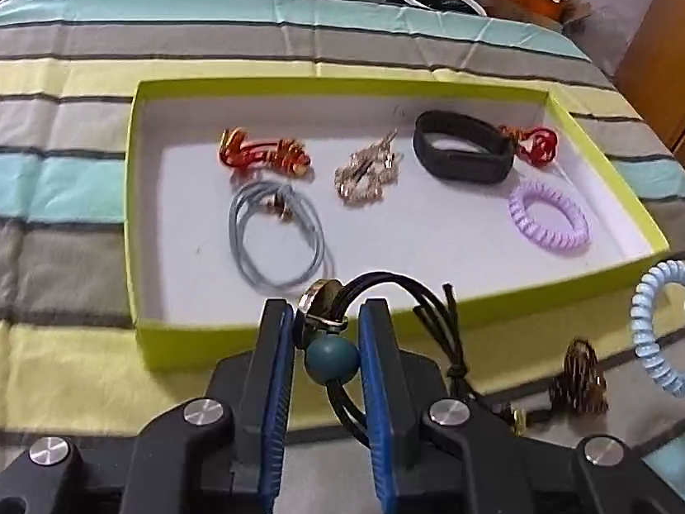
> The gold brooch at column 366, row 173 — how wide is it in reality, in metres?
0.030 metres.
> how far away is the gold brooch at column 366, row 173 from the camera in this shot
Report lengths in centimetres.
27.9 centimetres.
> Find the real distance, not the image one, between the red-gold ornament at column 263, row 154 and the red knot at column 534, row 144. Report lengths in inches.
7.3 inches.
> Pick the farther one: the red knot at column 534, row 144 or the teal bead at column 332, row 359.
The red knot.
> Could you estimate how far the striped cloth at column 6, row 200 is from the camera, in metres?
0.213 metres.
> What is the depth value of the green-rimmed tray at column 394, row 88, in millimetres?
308 millimetres.
